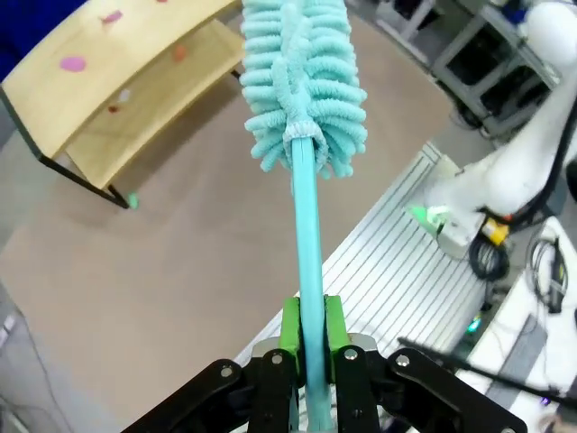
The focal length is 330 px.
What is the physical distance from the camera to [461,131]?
190.0cm

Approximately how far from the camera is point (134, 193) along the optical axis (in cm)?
66.5

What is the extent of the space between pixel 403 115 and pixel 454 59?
1466mm

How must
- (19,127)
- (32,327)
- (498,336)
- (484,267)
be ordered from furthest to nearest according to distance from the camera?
(484,267) → (498,336) → (32,327) → (19,127)

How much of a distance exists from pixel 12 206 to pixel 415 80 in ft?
5.765

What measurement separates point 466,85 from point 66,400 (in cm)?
283.2

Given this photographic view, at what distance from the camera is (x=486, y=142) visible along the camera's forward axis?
192.0 centimetres

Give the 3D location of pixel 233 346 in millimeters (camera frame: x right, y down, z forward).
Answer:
(-122, 265, 653)

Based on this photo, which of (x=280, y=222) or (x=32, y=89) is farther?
(x=280, y=222)

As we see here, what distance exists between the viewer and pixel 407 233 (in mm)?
904

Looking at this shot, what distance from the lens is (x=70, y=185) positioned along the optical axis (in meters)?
0.643

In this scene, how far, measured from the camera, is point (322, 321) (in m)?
0.127

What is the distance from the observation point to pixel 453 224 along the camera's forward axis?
0.867m

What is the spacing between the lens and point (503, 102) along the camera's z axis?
68.95 inches

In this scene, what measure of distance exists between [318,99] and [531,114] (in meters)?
2.075

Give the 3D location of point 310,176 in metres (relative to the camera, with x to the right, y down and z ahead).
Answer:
(0.008, -0.018, 0.132)

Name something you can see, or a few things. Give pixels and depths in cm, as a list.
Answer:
- fluffy teal duster [301,81]: 13.0 cm
